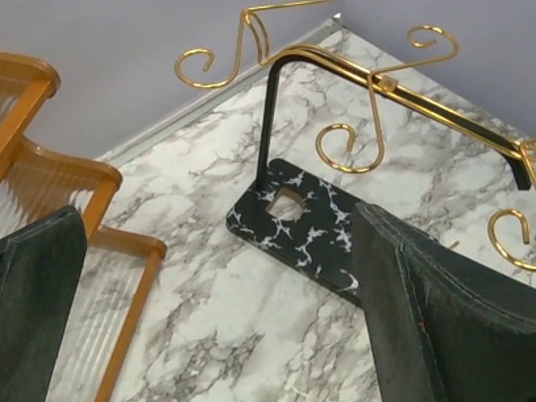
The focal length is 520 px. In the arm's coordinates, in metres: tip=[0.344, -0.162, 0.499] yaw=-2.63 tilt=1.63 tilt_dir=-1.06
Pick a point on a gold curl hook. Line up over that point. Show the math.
Gold curl hook: at (534, 152)
Spot straight below the gripper: below the picture
Gap right in the picture ≈ 0.278 m
Gap up in the picture ≈ 0.223 m
Picture right, in the arm's axes = (cos(yaw), sin(yaw)) = (cos(-2.63), sin(-2.63)) = (-0.872, -0.490)
Picture up, in the arm's axes = (-sin(yaw), cos(yaw)) = (0.490, -0.872)
Move = gap right × picture right + gap up × picture up = 0.278 × (-0.872, -0.490) + 0.223 × (0.490, -0.872) = (-0.133, -0.331) m
New position = tip + move = (0.344, -0.162) + (-0.133, -0.331) = (0.211, -0.493) m
Length of the move = √((-0.133)² + (-0.331)²) = 0.357 m
Lined up before the move (within 0.02 m)? 0.357 ≥ 0.02, so no
